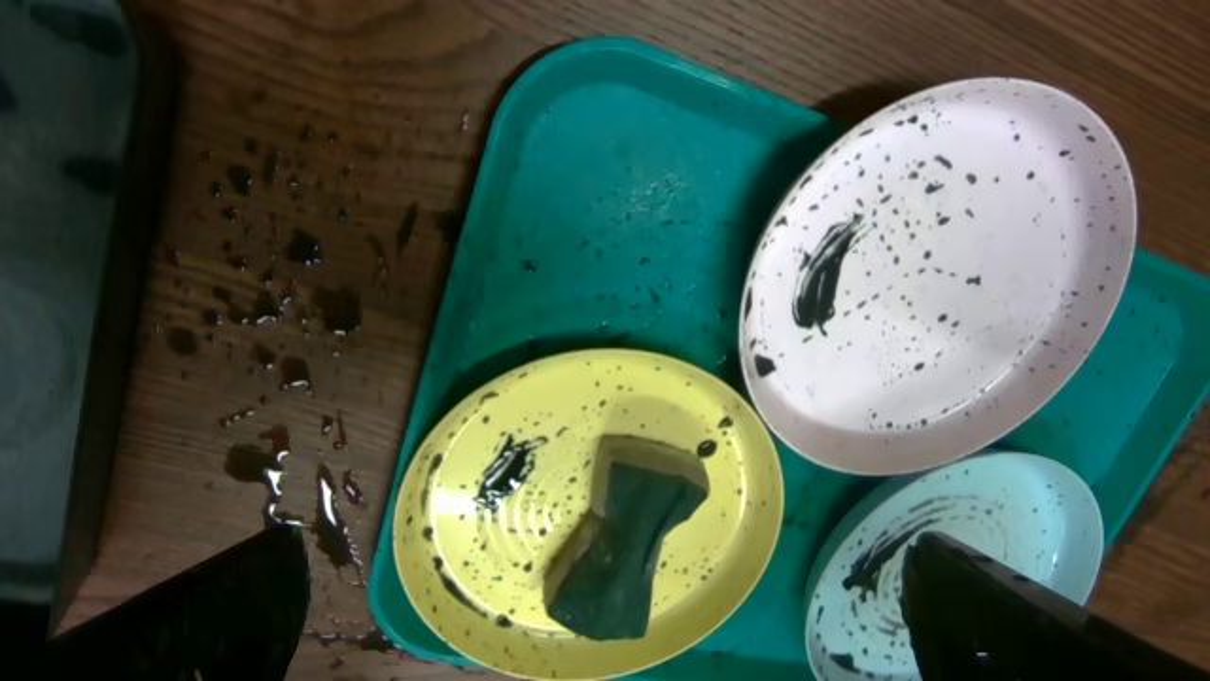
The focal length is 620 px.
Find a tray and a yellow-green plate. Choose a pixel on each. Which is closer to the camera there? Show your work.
Tray: pixel (645, 159), depth ≈ 25.8 cm
Yellow-green plate: pixel (581, 396), depth ≈ 28.7 cm
Comparison: 25.8 < 28.7
Closer to the camera: tray
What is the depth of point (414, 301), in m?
0.263
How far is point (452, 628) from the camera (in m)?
0.301
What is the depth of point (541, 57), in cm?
24.1
